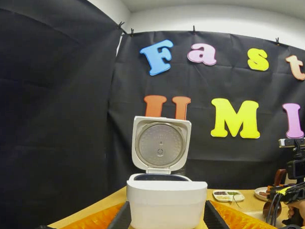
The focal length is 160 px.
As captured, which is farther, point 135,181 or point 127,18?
point 127,18

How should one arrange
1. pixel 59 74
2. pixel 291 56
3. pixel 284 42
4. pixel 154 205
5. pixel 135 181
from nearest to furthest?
1. pixel 154 205
2. pixel 135 181
3. pixel 59 74
4. pixel 291 56
5. pixel 284 42

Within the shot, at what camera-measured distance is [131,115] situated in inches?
42.84

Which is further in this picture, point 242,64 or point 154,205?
point 242,64

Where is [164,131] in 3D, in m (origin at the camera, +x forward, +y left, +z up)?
(0.620, -0.048, -0.074)

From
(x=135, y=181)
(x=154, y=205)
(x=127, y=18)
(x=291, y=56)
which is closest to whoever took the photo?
(x=154, y=205)

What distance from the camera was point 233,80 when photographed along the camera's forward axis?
999mm

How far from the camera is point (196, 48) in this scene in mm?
1116

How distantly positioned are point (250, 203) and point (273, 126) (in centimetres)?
63.1

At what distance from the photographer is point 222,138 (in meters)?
0.93

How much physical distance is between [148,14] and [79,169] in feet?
6.42

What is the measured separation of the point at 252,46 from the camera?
1.00 m

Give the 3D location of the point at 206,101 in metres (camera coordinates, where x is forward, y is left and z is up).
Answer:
(1.017, -0.350, 0.106)

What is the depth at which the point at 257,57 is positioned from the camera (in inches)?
38.29

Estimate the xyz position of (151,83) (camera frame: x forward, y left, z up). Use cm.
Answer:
(113.9, 1.3, 25.8)

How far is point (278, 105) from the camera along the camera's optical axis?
86.3 cm

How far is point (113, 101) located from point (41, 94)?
0.54 m

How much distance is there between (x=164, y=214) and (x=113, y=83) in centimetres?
104.2

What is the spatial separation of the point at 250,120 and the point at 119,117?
0.89m

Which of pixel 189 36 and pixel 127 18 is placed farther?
pixel 127 18

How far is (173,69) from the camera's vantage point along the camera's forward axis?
1122 millimetres

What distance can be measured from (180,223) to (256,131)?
0.85 metres

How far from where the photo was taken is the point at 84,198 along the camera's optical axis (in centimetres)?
81.5
